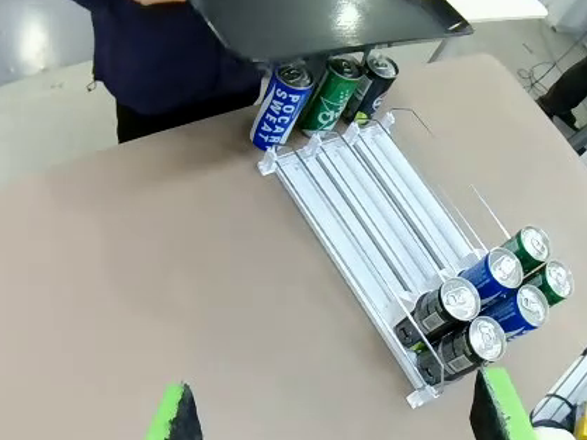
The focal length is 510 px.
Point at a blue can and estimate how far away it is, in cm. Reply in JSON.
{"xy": [289, 89], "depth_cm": 60.7}
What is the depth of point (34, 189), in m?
0.564
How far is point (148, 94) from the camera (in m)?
0.790
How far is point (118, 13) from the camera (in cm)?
65.9
